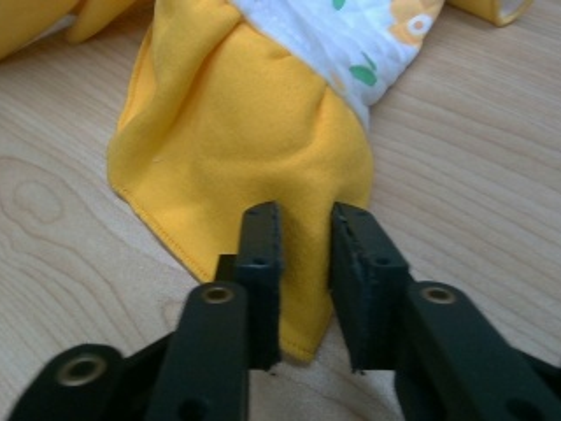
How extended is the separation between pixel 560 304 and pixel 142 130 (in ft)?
0.436

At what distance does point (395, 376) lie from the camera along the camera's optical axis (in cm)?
7.6

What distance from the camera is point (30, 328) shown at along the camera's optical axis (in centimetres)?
11.3

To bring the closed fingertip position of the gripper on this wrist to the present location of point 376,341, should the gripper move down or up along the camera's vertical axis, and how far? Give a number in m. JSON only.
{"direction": "down", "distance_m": 0.017}

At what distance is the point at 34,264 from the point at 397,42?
15.3 centimetres

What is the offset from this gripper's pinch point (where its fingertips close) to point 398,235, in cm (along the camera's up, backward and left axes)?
(0.1, -0.8, -3.1)

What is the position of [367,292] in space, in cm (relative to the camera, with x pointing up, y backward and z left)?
(-1.6, -7.3, -1.7)

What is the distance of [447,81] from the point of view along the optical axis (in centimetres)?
15.0

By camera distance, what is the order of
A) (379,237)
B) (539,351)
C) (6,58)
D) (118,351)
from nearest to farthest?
(118,351)
(379,237)
(539,351)
(6,58)

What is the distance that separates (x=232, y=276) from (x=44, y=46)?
0.167 meters

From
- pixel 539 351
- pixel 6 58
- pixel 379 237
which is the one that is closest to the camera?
pixel 379 237

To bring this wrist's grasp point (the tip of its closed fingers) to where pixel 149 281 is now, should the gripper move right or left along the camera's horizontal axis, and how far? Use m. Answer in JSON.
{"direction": "left", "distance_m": 0.047}

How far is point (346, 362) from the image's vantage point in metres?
0.104

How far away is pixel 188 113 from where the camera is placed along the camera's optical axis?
10.7cm

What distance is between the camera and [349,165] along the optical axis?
9.5 centimetres

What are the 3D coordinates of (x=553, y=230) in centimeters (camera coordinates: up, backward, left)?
(-0.6, -11.9, -8.4)

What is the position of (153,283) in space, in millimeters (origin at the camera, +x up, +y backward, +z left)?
(-23, -118, 40)

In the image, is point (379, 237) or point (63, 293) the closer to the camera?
point (379, 237)

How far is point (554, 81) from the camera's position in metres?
0.148

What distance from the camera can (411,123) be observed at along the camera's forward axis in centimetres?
14.1

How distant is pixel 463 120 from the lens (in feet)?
0.462

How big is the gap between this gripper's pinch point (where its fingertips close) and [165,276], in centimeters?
4.4

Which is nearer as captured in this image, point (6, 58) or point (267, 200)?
point (267, 200)

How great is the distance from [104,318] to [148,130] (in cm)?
5.9

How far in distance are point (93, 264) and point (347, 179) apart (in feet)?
0.283
